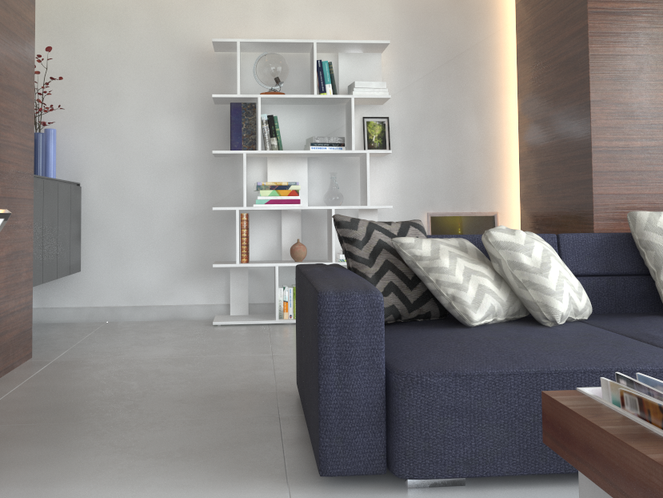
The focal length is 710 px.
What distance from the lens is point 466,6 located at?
486cm

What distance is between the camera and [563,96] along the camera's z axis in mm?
4097

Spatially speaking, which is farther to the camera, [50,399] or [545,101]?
[545,101]

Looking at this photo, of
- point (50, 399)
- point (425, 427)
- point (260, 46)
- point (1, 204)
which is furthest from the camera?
point (260, 46)

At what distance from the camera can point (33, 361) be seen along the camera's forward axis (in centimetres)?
344

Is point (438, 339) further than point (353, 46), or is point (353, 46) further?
point (353, 46)

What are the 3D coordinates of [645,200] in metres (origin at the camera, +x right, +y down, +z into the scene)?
(1.69, -0.26, 3.84)

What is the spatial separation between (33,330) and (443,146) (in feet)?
9.58

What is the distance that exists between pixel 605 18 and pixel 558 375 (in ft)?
8.66

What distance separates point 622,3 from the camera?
12.4ft

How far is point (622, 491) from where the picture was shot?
1.14 m

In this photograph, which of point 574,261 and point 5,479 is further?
point 574,261

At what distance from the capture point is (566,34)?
4.01 meters

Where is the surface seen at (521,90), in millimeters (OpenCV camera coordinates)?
(1284, -1074, 4736)

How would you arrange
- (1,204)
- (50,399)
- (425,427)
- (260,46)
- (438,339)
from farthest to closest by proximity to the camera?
(260,46), (1,204), (50,399), (438,339), (425,427)

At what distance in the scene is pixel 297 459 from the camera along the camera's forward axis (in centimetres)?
206

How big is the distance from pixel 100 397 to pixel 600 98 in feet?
9.51

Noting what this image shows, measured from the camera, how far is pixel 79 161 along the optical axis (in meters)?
4.62

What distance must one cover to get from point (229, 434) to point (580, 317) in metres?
1.27

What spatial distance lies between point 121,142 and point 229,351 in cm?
182

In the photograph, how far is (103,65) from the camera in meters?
4.61

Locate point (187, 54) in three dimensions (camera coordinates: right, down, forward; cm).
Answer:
(-98, -131, 467)

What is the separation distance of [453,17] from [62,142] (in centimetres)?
281
